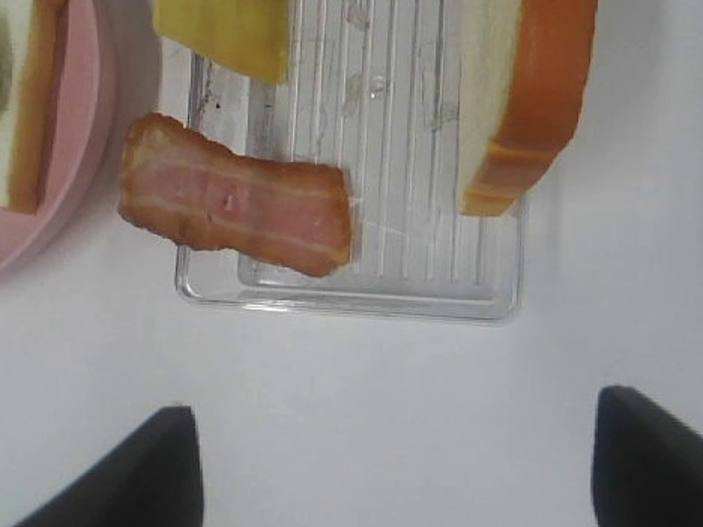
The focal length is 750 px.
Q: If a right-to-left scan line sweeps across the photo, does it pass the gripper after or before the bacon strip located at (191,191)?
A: before
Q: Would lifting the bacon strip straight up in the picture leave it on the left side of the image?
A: yes
